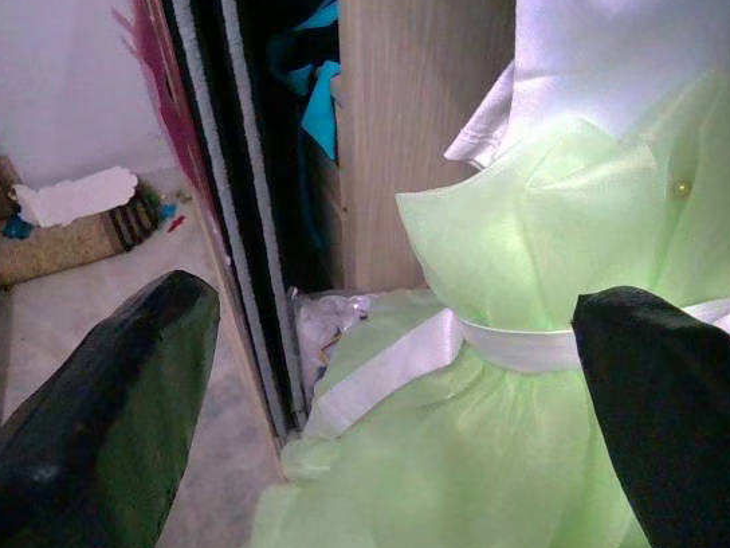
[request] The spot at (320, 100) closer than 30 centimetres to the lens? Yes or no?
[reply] No.
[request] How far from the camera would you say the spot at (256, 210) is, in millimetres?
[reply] 533 millimetres, roughly.
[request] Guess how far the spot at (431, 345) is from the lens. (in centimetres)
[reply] 30.4 centimetres from the camera.
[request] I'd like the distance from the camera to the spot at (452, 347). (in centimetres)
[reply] Around 30.1 centimetres.
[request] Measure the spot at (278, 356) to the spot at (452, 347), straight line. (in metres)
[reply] Somewhere around 0.445 metres.
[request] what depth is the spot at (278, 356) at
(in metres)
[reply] About 0.710 metres from the camera.
